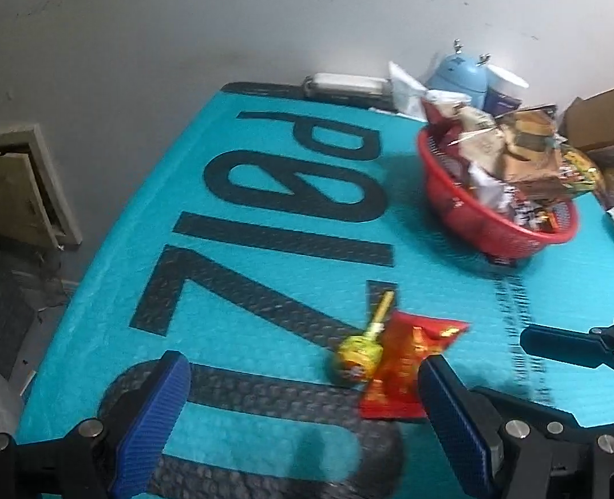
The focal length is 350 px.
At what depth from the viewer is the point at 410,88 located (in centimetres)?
43.8

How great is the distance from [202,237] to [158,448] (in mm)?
193

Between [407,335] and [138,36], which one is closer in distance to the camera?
[407,335]

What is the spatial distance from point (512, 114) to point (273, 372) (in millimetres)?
308

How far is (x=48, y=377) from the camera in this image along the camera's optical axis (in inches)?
6.26

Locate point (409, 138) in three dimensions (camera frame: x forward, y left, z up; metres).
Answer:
(0.413, -0.129, 0.139)

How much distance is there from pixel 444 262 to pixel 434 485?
0.175 metres

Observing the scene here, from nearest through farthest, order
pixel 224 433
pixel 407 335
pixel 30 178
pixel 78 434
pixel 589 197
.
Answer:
pixel 78 434, pixel 224 433, pixel 407 335, pixel 589 197, pixel 30 178

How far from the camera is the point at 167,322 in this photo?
20.5 centimetres

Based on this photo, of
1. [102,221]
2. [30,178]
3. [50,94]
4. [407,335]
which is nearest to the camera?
[407,335]

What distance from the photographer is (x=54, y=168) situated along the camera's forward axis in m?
0.643

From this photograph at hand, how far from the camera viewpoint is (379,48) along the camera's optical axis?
474 millimetres

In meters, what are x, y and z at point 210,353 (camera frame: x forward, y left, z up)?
(0.197, 0.057, -0.062)

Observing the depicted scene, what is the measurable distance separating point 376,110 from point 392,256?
0.969ft

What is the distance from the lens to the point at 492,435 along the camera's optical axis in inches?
2.67

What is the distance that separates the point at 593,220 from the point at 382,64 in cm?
38.9

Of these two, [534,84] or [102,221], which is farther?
[102,221]

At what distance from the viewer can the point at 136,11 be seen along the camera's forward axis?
42.2 cm

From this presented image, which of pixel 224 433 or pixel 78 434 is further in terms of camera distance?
pixel 224 433

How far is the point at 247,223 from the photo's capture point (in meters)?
0.275

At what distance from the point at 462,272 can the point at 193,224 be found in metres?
0.220

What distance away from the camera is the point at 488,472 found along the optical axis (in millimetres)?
60

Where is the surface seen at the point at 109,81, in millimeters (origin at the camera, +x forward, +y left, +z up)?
(509, 353, 307)
